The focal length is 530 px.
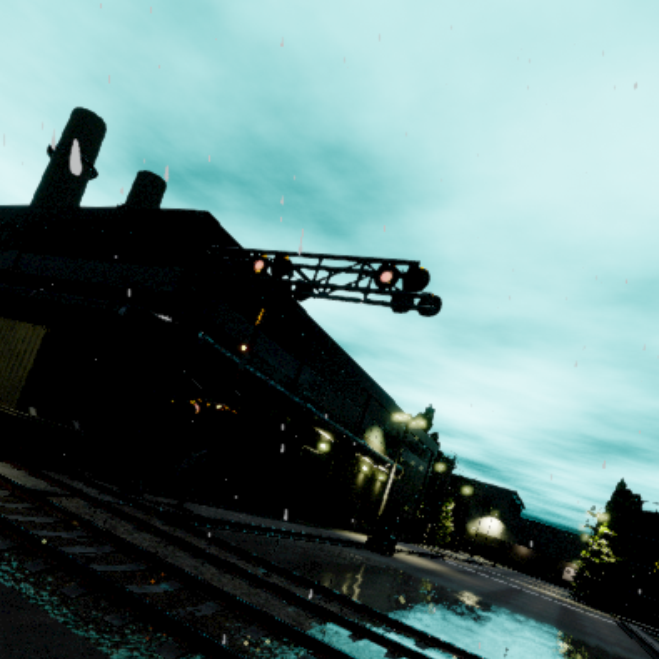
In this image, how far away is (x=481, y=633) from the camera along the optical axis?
15409 millimetres

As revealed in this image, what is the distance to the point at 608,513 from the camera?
2494 inches

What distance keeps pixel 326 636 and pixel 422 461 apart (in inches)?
1913

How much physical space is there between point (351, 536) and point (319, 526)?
254cm

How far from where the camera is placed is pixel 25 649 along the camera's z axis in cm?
448

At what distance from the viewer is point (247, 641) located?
21.8ft

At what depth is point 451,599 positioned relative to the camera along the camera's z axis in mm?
21091

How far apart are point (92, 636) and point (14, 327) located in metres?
13.5

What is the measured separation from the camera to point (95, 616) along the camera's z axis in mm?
5656

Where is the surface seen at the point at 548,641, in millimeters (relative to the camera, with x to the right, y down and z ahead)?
(7684, 11220, 18832)

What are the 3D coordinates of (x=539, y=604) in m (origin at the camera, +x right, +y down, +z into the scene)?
(14.03, 18.87, 36.09)

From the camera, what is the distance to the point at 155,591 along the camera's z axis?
7.30m

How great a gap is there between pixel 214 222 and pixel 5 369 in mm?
9782

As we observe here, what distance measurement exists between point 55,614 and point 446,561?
51.6 metres

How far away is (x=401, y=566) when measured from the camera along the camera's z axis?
28.3 m

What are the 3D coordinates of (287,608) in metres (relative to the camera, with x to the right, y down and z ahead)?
(-0.80, 5.29, 9.43)

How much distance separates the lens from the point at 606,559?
198 feet
